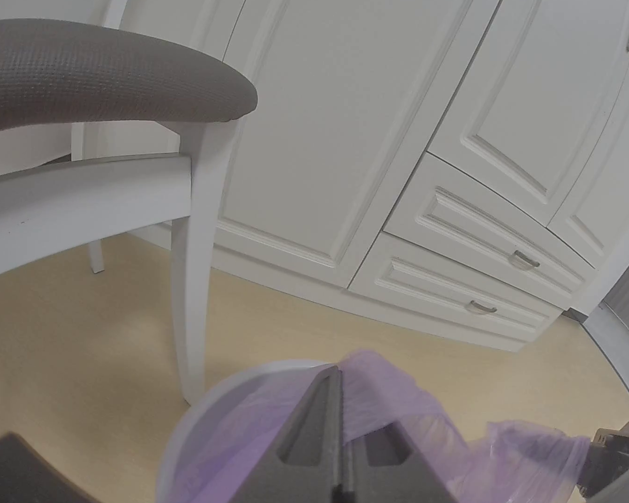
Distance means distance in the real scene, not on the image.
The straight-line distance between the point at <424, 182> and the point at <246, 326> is 470 millimetres.
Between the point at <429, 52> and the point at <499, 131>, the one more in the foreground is the point at <429, 52>.
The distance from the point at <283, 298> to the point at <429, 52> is 611 millimetres.
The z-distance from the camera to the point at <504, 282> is 533 millimetres.
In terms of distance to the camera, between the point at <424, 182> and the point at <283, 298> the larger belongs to the point at <283, 298>.
